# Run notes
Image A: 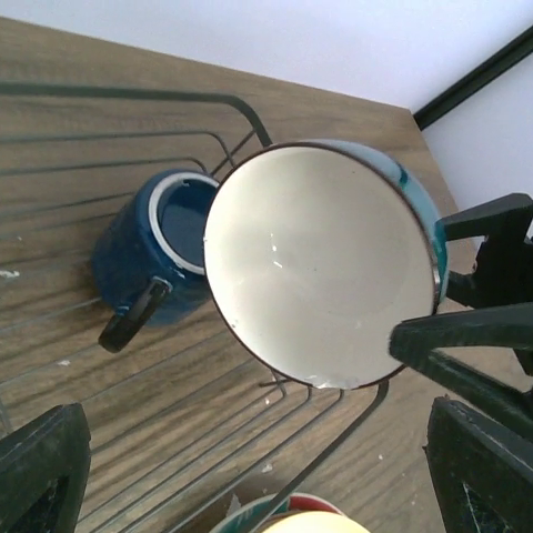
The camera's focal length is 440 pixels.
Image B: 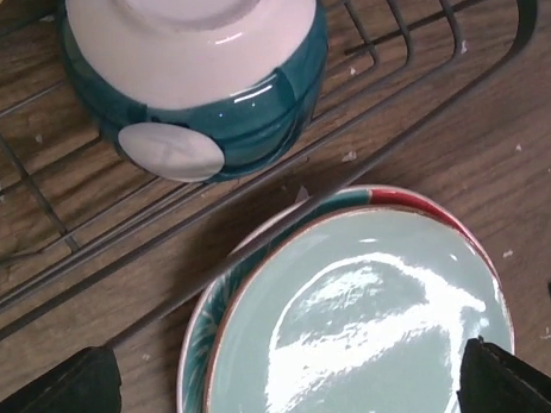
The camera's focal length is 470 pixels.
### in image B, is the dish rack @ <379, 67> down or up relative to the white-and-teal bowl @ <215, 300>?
up

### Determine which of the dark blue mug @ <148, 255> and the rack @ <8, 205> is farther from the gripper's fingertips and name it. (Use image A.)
the rack

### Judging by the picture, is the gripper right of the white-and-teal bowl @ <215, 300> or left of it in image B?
right

